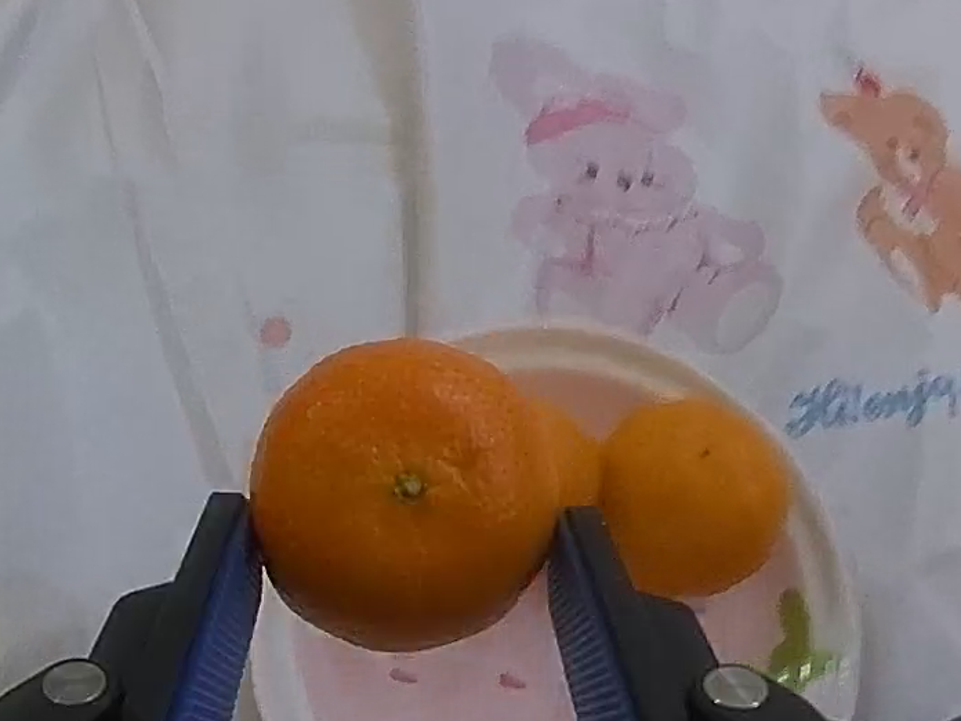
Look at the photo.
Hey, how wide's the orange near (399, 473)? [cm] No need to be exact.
4 cm

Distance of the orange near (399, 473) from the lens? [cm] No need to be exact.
10 cm

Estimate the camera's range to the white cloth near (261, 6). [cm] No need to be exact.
35 cm

